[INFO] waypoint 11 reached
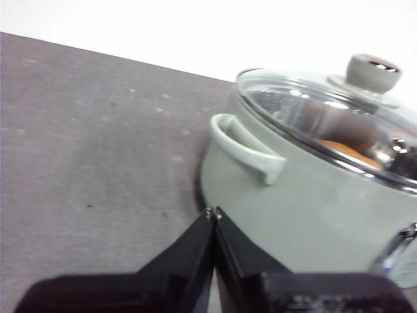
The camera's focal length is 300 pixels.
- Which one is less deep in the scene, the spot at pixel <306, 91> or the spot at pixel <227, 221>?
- the spot at pixel <227, 221>
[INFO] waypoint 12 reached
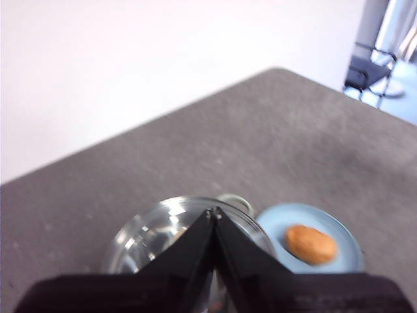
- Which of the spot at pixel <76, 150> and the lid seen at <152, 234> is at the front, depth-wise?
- the lid seen at <152, 234>
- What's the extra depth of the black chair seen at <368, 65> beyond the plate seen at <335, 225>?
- about 55.6 inches
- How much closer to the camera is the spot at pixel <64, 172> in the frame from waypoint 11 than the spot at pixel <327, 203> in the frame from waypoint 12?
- 13.9 inches
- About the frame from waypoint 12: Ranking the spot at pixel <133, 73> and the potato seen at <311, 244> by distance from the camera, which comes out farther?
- the spot at pixel <133, 73>
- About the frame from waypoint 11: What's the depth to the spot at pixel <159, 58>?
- about 29.7 inches
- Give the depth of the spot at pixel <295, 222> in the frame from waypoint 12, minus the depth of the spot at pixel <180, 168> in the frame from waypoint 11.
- 9.3 inches
